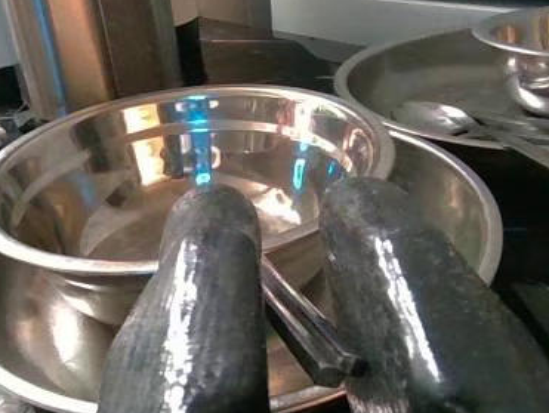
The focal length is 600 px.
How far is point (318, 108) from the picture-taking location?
0.22 metres

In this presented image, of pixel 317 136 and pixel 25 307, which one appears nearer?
pixel 25 307

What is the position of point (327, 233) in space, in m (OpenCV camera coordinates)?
(0.008, 0.004, 0.089)

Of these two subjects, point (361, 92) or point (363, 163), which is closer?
point (363, 163)

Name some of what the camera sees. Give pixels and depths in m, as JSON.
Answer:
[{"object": "thin metal utensil handle", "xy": [307, 323], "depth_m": 0.077}]

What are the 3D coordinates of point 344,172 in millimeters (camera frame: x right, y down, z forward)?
(23, -12, 204)

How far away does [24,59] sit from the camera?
0.34m

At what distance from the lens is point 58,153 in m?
0.21

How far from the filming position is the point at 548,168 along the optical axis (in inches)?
8.01

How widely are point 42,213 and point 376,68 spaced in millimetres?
216

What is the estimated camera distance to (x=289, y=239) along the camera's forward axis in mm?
149

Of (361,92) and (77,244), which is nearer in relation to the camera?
(77,244)

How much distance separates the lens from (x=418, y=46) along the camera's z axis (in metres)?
0.36

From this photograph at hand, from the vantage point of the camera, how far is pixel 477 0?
0.43m

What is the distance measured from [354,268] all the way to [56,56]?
0.31 m

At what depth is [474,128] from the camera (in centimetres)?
25.2

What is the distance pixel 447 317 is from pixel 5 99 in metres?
0.43
